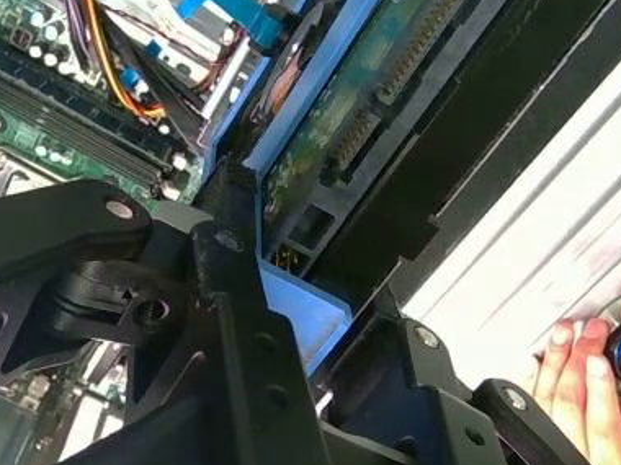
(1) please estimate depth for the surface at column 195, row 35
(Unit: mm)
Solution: 317 mm.
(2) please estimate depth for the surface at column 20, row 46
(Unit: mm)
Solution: 352 mm.
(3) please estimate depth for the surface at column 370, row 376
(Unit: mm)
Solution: 132 mm.
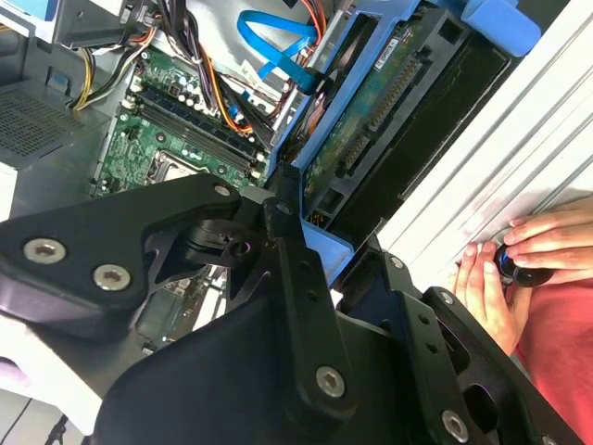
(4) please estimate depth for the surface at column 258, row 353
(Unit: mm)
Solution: 73 mm.
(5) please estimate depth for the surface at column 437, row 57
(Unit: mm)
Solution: 100 mm.
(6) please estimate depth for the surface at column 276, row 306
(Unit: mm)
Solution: 82 mm.
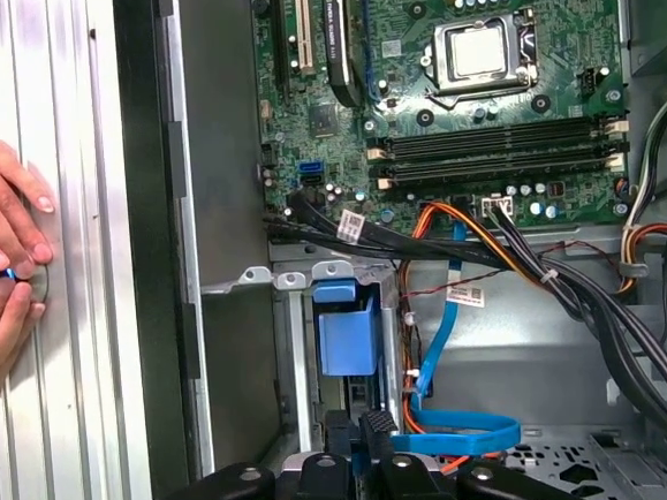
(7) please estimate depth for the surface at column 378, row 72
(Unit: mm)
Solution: 328 mm.
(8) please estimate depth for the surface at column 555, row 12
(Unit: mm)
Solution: 304 mm.
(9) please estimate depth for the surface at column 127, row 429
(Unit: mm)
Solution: 396 mm.
